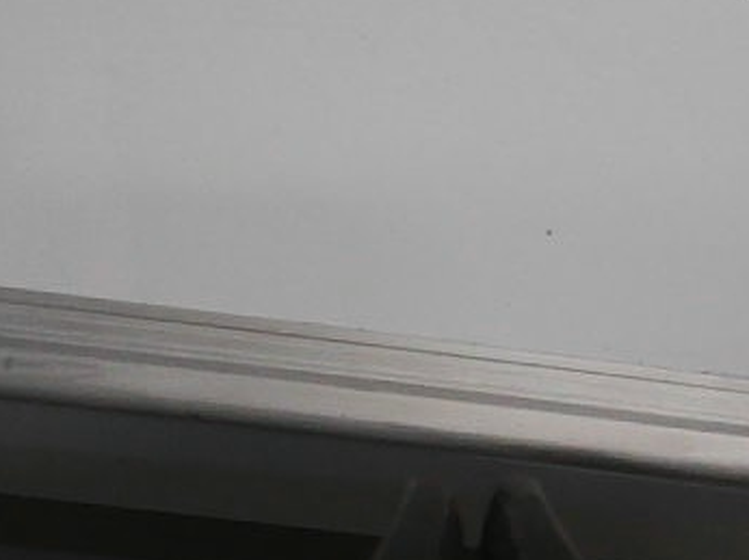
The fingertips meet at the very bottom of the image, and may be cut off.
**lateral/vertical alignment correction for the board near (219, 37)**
Left: 4.8 cm, then up: 3.8 cm.

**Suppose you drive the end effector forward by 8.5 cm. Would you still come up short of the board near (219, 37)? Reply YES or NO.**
YES.

